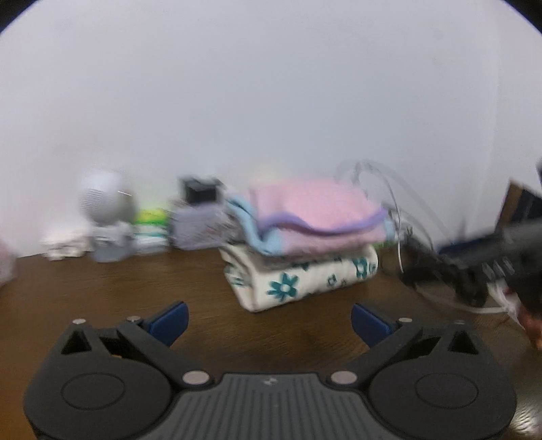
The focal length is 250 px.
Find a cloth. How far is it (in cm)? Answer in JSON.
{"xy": [260, 287], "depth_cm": 25.0}
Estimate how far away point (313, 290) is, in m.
0.27
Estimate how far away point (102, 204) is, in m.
0.30
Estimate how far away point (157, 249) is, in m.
0.36
